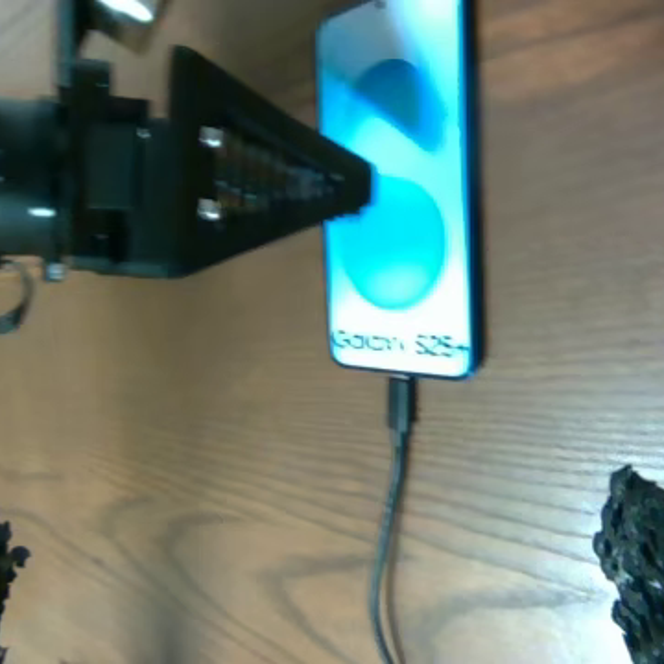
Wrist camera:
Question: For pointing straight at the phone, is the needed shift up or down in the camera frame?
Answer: up

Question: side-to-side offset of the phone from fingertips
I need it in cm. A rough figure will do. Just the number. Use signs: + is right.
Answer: +5

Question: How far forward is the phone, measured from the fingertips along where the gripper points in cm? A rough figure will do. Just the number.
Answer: 19

